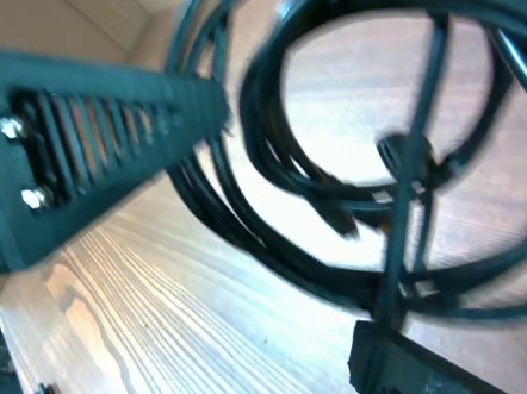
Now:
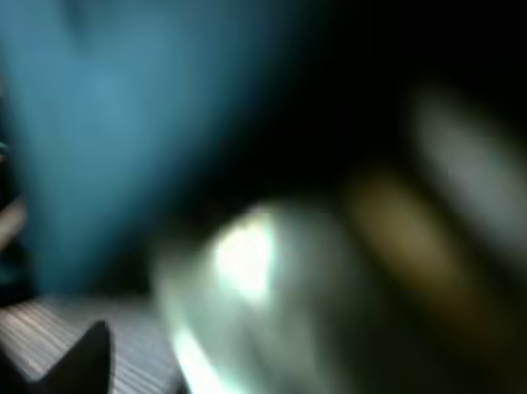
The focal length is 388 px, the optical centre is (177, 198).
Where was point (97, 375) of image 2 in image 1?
on the gripper
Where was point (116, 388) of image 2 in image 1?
out of view
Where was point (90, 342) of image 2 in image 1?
on the gripper
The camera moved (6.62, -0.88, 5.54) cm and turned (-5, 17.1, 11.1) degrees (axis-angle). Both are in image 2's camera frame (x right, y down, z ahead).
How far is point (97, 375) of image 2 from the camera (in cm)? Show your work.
In image 1: it moves with the camera, so can't triangulate
Depth by eye ~ 7.7 cm
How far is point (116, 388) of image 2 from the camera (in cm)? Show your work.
In image 1: out of view, so can't triangulate
Depth by eye ~ 27.7 cm
